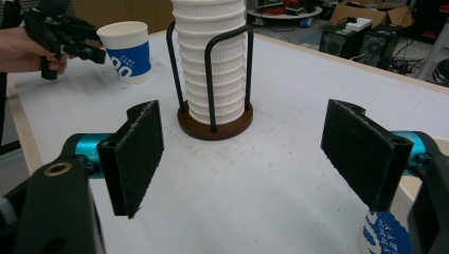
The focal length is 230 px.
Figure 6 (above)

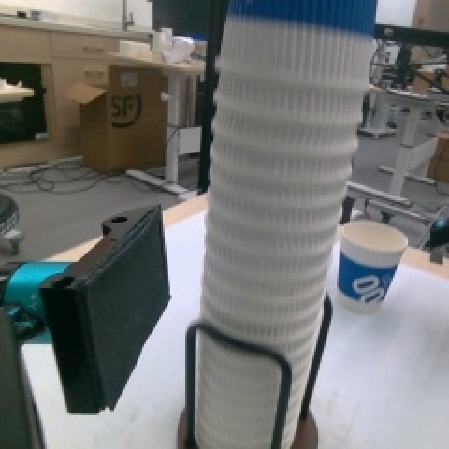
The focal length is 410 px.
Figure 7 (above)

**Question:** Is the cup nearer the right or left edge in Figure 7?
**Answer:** right

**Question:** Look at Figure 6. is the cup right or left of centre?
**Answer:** left

